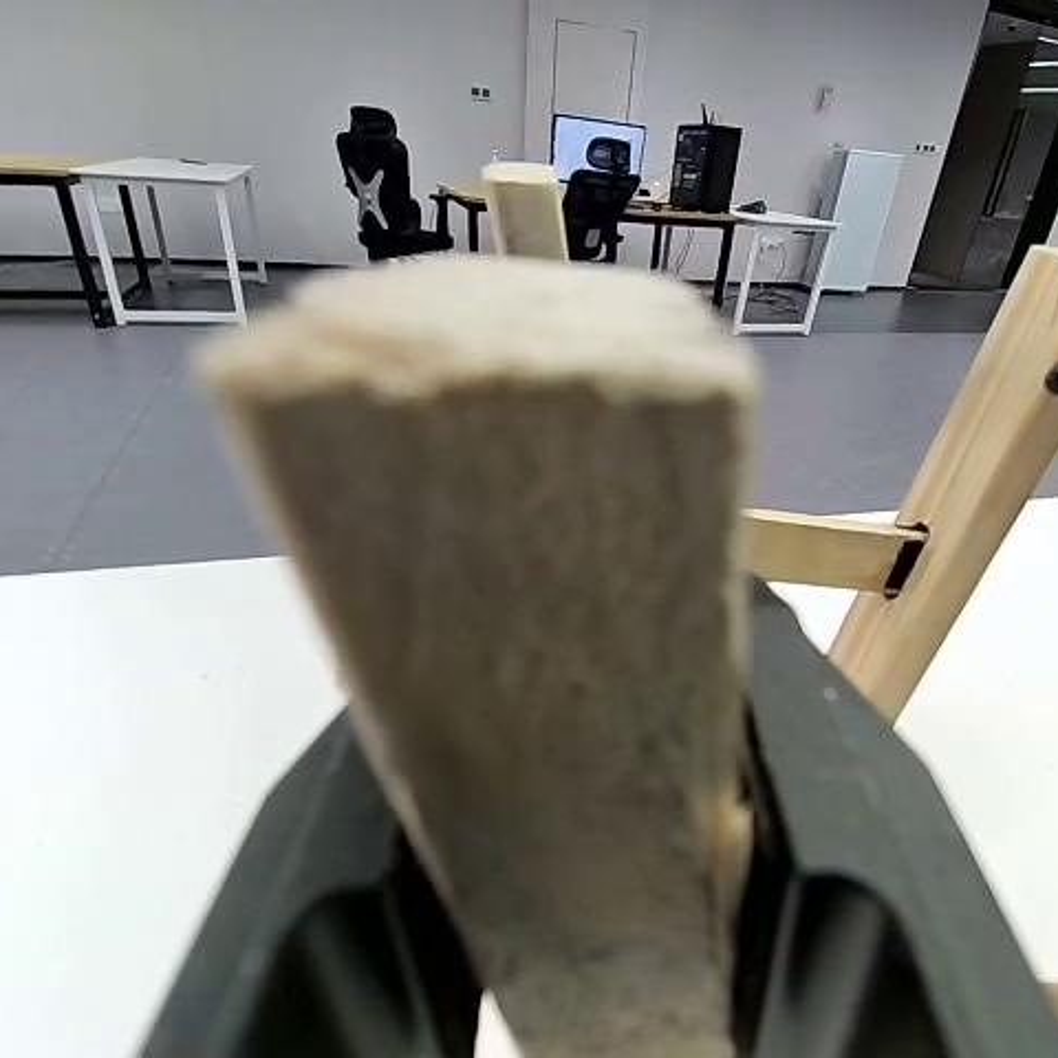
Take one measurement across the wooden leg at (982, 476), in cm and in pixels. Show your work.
Real size ≈ 3.2 cm
Edge pixels: (931, 449), (1024, 499)
Size in pixels = √((1024 - 931)² + (499 - 449)²) = 106 px
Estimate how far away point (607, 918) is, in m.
0.06
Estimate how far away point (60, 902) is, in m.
0.24
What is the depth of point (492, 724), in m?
0.05
